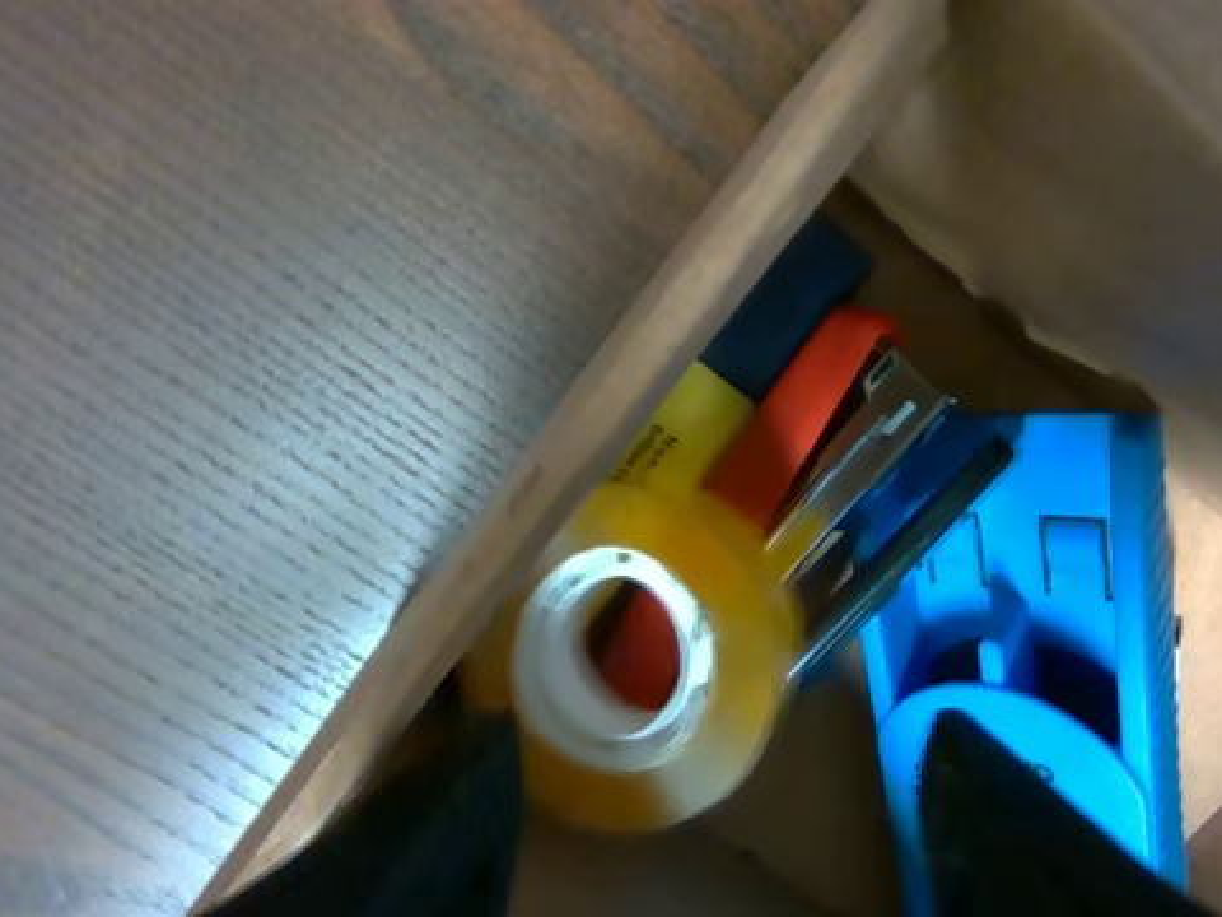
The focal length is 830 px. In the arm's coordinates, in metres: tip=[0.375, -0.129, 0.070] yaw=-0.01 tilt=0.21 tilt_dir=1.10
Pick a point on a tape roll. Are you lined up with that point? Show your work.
Tape roll: at (632, 765)
Going straight down, the gripper lands at: (682, 593)
Offset right in the image ≈ -0.009 m
Offset up in the image ≈ -0.030 m
Image right, in the arm's axes = (cos(yaw), sin(yaw)) = (cos(-0.01), sin(-0.01)) = (1.000, -0.010)
Image up, in the arm's axes = (-sin(yaw), cos(yaw)) = (0.010, 1.000)
Move = offset right × image right + offset up × image up = -0.009 × (1.000, -0.010) + (-0.030) × (0.010, 1.000) = (-0.009, -0.030) m
Goal = tip + move = (0.375, -0.129) + (-0.009, -0.030) = (0.366, -0.159) m
Length of the move = √((-0.009)² + (-0.030)²) = 0.031 m
Lined up (within 0.02 m)? 0.031 ≥ 0.02, so no
